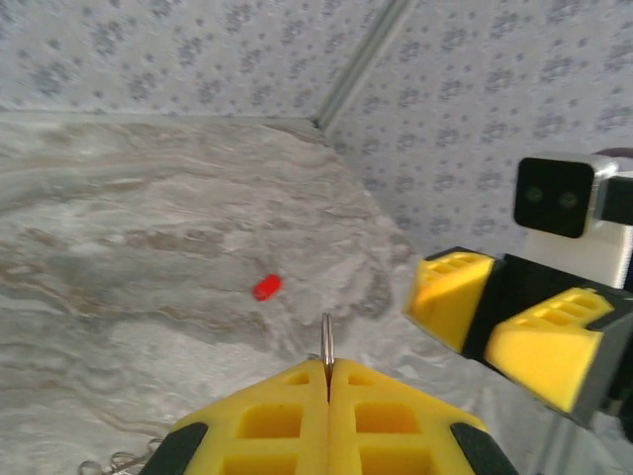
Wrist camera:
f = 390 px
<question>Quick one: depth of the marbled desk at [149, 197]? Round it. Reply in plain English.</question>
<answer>From the viewpoint of this photo, the marbled desk at [149, 197] is 49 centimeters away.</answer>
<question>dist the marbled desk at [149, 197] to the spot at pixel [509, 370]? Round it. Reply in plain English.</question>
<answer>A string stretched from the marbled desk at [149, 197] to the spot at pixel [509, 370] would measure 46 centimeters.</answer>
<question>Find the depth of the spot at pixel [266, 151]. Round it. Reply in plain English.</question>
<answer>The spot at pixel [266, 151] is at a depth of 69 centimeters.</answer>
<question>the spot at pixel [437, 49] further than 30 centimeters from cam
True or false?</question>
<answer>True.</answer>
